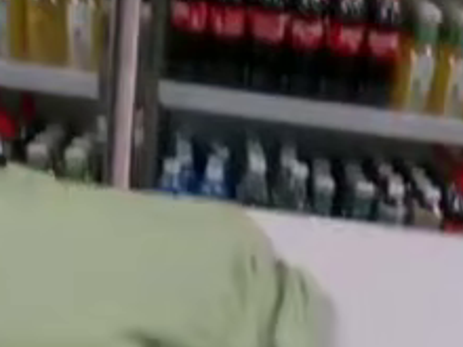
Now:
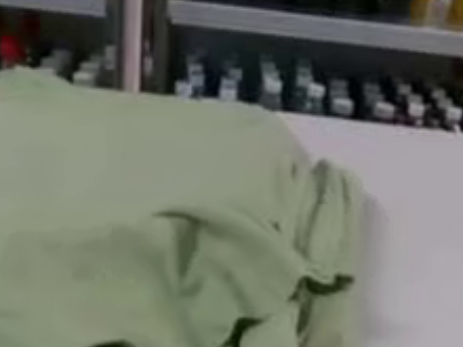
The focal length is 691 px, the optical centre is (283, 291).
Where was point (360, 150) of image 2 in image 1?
[324, 248]
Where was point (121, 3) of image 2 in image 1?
[114, 86]
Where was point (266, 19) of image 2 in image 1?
[252, 104]
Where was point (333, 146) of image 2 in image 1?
[304, 245]
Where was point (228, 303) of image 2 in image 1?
out of view
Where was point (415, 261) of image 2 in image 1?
out of view
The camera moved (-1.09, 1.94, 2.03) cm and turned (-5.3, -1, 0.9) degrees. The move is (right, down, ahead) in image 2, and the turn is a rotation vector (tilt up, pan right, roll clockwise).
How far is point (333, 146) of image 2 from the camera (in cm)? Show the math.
In image 1: (304, 245)
Lens distortion: small
Corrected for the turn = (304, 245) rotated by (5.3, 1, -0.9) degrees = (315, 180)
Parallax in y = 180 - 146 = 34 px
Pixels from centre = 180 - 291 = -111 px
Depth = (focal length · move down - pixels from centre · move ahead) / parallax = (691 · 1.94 - (-111) · 2.03) / 34 = (1340.54 - (-225.33)) / 34 = 1565.87 / 34 = 46.1 cm
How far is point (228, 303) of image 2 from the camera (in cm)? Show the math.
In image 1: out of view, so can't triangulate
Estimated depth ≈ 26.1 cm
